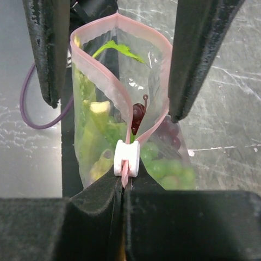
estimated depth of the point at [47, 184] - 44.8 cm.
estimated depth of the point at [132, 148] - 11.1 cm.
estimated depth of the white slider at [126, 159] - 10.8 cm.
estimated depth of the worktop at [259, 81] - 47.2 cm.
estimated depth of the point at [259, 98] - 46.6 cm.
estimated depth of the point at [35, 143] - 46.5 cm.
